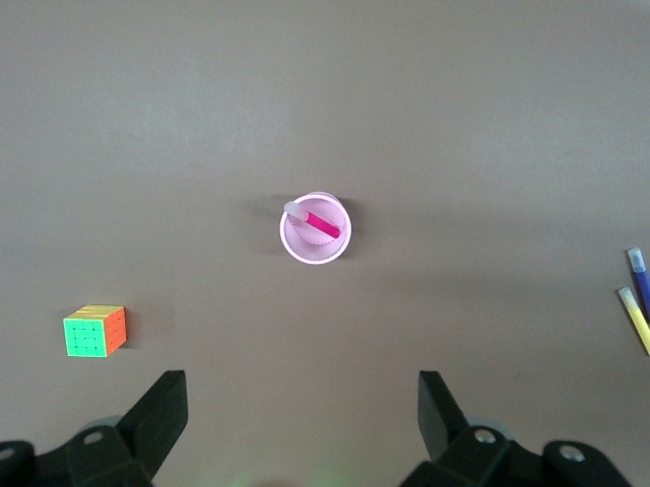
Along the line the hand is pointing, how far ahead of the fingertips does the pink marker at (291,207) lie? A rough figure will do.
13 inches
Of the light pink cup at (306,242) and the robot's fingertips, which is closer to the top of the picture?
the light pink cup at (306,242)
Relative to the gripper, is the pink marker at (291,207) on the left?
yes
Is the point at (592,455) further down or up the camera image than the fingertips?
down
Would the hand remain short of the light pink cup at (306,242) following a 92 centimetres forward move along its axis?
no
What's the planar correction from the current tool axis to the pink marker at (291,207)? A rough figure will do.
left by 1 inch and up by 3 inches
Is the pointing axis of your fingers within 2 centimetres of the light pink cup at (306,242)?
no
